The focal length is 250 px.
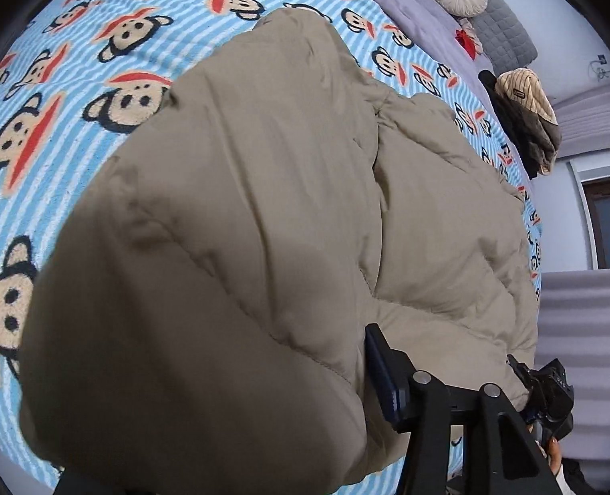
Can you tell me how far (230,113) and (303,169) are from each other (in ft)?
0.12

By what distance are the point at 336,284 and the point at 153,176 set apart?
7.2cm

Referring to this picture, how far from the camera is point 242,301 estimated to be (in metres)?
0.07

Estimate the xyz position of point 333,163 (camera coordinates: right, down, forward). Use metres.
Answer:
(0.012, -0.037, 0.105)

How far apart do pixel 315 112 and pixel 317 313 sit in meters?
0.09

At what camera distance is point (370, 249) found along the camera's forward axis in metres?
0.11

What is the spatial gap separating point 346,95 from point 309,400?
15.6 cm

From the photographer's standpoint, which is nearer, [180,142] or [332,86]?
[180,142]

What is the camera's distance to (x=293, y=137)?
0.296 feet

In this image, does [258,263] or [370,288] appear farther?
[370,288]

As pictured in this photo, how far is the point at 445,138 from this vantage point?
6.34 inches

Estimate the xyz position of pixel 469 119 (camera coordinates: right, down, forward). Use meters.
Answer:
(0.345, -0.280, 0.387)

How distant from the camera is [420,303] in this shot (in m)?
0.13

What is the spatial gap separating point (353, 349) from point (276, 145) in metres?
0.08

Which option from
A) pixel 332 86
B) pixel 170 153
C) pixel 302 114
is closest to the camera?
pixel 170 153

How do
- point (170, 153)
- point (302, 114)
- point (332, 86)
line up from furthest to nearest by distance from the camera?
point (332, 86)
point (302, 114)
point (170, 153)

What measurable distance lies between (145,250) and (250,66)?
0.09m

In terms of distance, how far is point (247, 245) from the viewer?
7.2cm

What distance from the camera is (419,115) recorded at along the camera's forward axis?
0.16 m

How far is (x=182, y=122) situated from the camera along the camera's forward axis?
0.243 ft

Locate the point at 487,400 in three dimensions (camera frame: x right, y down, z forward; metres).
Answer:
(0.064, 0.052, 0.055)

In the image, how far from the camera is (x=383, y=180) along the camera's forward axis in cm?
12.7

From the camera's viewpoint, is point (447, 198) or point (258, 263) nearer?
point (258, 263)
